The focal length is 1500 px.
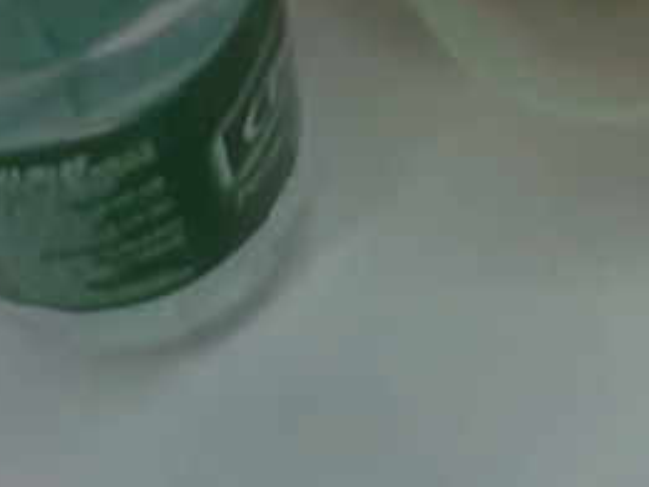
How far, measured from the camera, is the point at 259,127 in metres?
0.191

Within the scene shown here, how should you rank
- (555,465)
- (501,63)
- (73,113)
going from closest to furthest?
(73,113) → (501,63) → (555,465)

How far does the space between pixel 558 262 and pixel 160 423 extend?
0.068 m

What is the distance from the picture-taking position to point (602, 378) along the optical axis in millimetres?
232

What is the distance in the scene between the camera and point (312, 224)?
0.800ft

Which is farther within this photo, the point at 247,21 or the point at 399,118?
the point at 399,118

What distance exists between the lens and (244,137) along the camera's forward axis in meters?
0.187

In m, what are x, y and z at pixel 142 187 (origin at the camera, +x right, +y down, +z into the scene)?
(-0.021, -0.007, 0.178)

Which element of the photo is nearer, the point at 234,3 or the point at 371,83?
the point at 234,3

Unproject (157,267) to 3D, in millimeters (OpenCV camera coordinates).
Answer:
(-22, 3, 199)

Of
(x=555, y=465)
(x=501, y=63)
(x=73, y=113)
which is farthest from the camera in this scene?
(x=555, y=465)

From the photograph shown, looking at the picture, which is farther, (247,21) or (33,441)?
(33,441)

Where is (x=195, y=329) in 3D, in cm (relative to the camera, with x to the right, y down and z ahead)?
(-2.0, 1.4, 23.8)

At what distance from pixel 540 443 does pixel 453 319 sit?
0.078 feet

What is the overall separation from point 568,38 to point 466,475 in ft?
0.252

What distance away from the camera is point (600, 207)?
24.3 centimetres

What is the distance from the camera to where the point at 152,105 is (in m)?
0.164

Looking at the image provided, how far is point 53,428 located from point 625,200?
0.098 m

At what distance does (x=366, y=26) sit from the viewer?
25.7cm

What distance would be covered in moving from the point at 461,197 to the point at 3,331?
0.076 m

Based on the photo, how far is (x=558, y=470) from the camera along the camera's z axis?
8.94 inches

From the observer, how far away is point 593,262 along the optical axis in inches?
9.41
